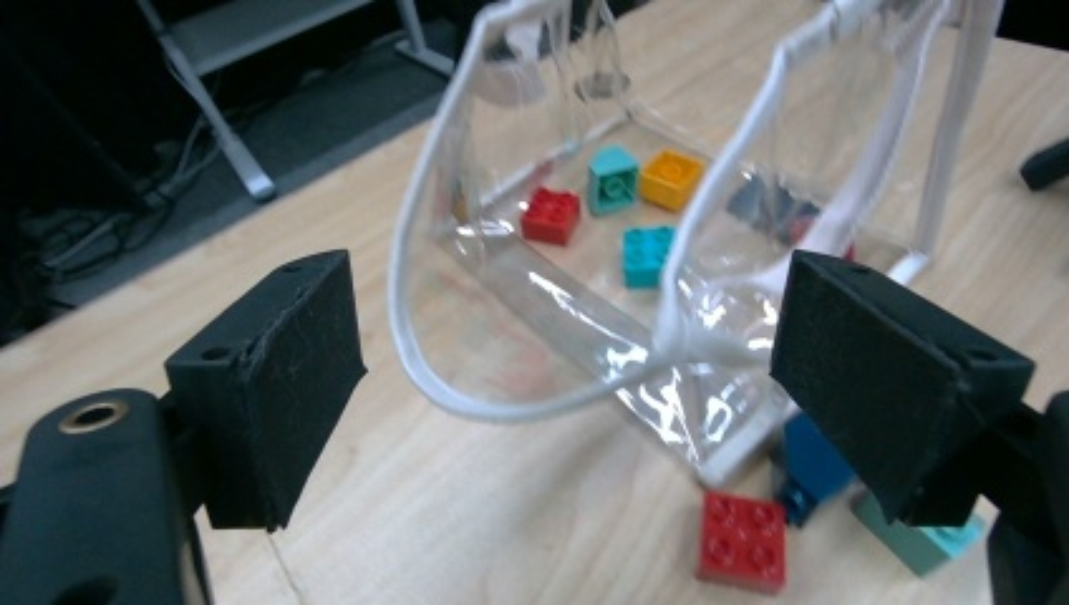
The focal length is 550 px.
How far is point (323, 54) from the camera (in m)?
2.099
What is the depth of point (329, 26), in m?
2.059
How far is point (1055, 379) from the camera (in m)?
0.260
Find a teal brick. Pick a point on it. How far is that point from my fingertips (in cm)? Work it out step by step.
Where the fingertips would meet: pixel (558, 279), depth ≈ 10.8 cm
Teal brick: pixel (613, 167), depth ≈ 36.0 cm
Ahead = object depth − fingertip depth = 36.0 − 10.8 = 25.2 cm
Right of the fingertips ≈ 4.7 cm
Down from the fingertips ≈ -8.4 cm
Straight-line distance = √(ahead² + right² + down²) = √(25.2² + 4.7² + (-8.4)²) = 27.0 cm
